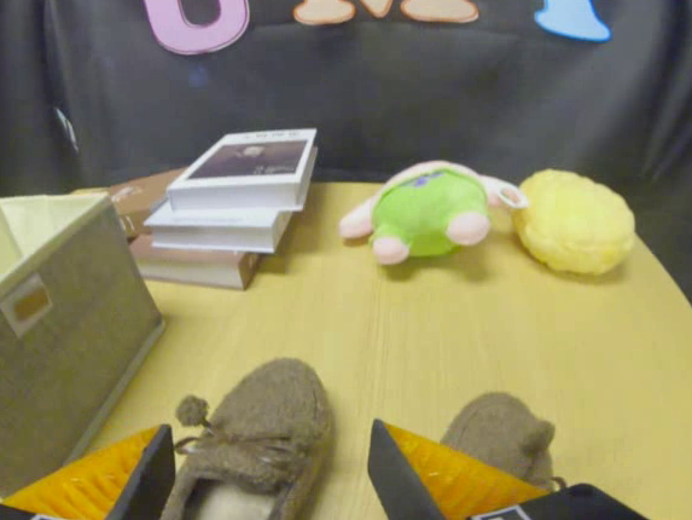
If I drew a straight line from the yellow plush at pixel (577, 221) to the green plush at pixel (429, 213), how long would it be?
A. 18.7cm
B. 9.8cm
-> A
Estimate the real-world distance between pixel (40, 62) and pixel (552, 53).
A. 122.9cm
B. 56.8cm
-> A
Which object, pixel (418, 160) or pixel (286, 282), has more distance to the camera?
A. pixel (286, 282)
B. pixel (418, 160)
-> B
Is pixel (57, 351) more in the foreground than the green plush at pixel (429, 213)?
A. No
B. Yes
-> B
Is it the case that pixel (552, 53) is closer to the camera than the yellow plush at pixel (577, 221)?
A. Yes
B. No
-> B
pixel (201, 127) vs pixel (308, 230), which is further away
A. pixel (308, 230)
B. pixel (201, 127)
-> B
How far does the camera sit from pixel (40, 62)?
A. 69.8cm
B. 32.9cm
-> A
